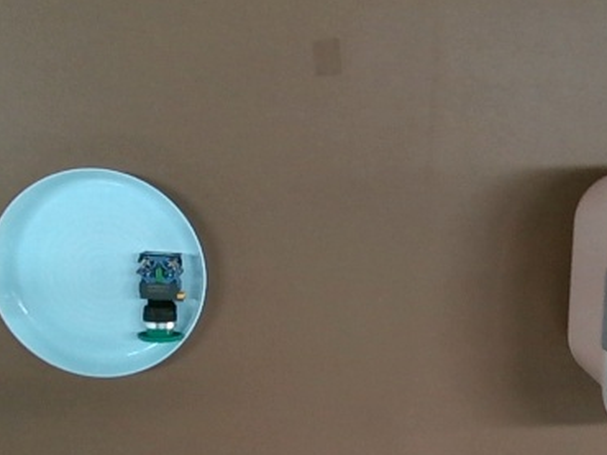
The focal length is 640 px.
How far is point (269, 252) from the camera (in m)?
0.58
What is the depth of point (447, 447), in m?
0.64
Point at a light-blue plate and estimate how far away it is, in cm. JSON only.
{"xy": [71, 235], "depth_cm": 55.9}
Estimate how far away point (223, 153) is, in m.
0.56
